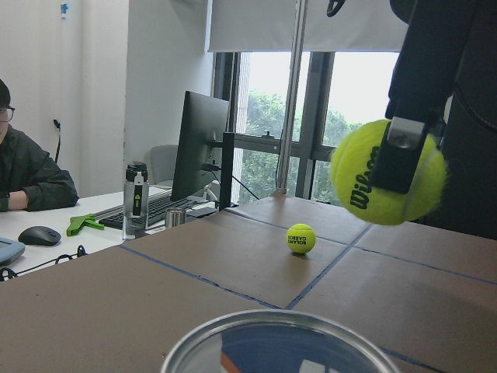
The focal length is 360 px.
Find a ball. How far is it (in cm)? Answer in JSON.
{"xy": [300, 236], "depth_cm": 80.2}
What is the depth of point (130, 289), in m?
0.594
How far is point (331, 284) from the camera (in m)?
0.694
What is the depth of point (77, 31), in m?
2.312
